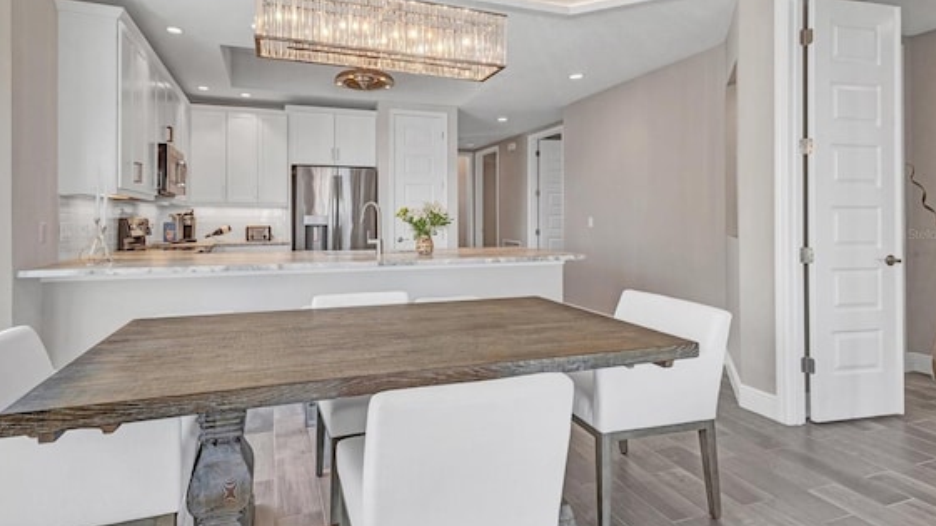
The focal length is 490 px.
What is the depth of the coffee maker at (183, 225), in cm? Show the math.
Endpoints: (183, 211), (183, 242)
Physical size ≈ 33.2 cm
Size in the image = 242 - 211 = 31 px
Distance = focal length * physical size / size in the image = 490 * 33.2 / 31 = 524.8 cm
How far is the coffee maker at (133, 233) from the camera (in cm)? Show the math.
Endpoints: (133, 216), (133, 250)
Physical size ≈ 27.7 cm
Size in the image = 250 - 216 = 34 px
Distance = focal length * physical size / size in the image = 490 * 27.7 / 34 = 399.2 cm
